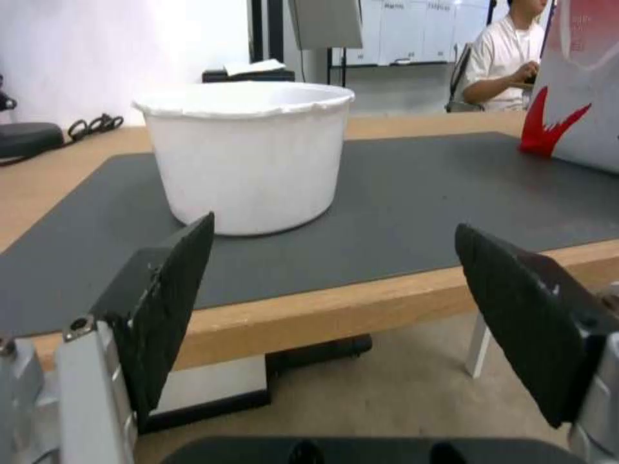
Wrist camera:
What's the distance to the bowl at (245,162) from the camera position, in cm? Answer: 27.5 cm
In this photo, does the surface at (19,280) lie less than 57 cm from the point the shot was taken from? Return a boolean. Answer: True
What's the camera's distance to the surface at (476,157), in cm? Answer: 55.3 cm
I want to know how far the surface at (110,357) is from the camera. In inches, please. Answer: 2.9 in
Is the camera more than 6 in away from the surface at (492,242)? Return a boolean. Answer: False
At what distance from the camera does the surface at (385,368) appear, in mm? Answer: 1244 mm
